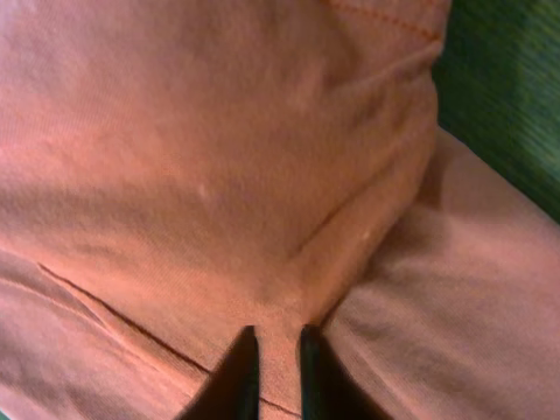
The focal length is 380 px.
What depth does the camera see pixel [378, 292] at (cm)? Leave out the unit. 10.8
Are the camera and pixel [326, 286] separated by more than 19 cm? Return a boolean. false
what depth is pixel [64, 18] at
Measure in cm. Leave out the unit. 9.9
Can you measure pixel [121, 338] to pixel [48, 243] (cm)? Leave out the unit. 3.9
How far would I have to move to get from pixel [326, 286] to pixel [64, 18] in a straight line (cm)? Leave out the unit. 10.0
